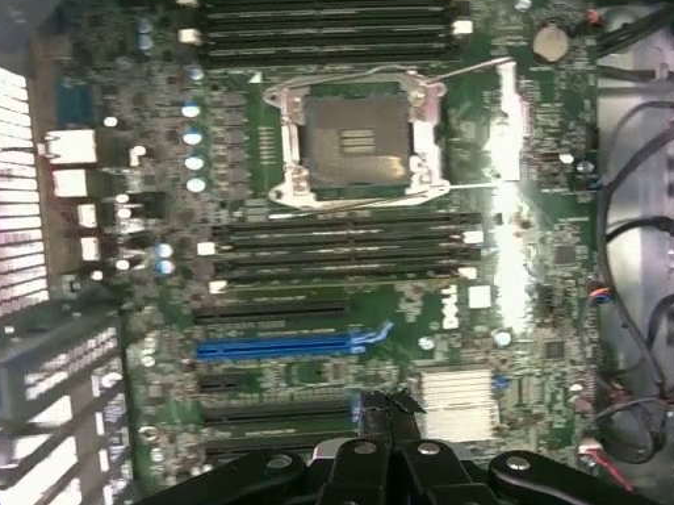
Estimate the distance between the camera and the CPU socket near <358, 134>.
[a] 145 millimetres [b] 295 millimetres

[b] 295 millimetres

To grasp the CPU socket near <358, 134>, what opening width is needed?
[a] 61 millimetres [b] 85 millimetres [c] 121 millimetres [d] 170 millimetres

[b] 85 millimetres

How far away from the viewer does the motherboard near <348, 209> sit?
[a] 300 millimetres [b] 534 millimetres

[a] 300 millimetres

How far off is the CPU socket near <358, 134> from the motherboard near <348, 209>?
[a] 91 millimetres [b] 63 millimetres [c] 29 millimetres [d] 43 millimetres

[d] 43 millimetres

